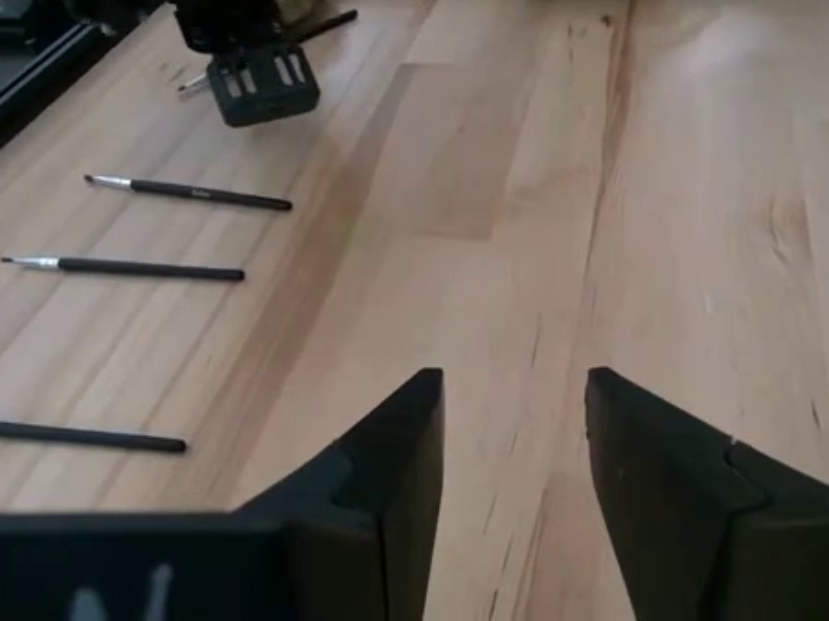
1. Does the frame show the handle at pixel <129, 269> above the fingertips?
yes
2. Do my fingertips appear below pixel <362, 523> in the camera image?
no
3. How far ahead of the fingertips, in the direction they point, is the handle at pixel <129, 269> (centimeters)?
approximately 18.5 cm
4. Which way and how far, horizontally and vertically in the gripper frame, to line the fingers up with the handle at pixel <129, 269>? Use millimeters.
left by 177 mm, then down by 33 mm
